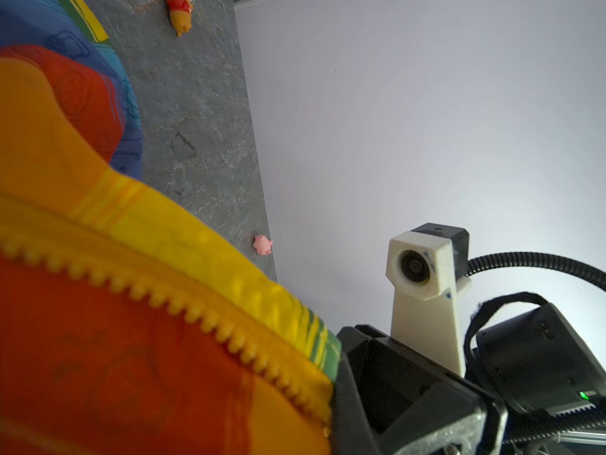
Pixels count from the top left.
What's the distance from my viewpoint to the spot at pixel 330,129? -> 0.573 m
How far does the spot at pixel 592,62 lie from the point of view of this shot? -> 0.441 m
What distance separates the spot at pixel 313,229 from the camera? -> 0.635 m
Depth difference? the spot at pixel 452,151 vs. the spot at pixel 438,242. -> 0.415 m
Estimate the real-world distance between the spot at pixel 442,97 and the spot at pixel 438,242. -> 0.526 m
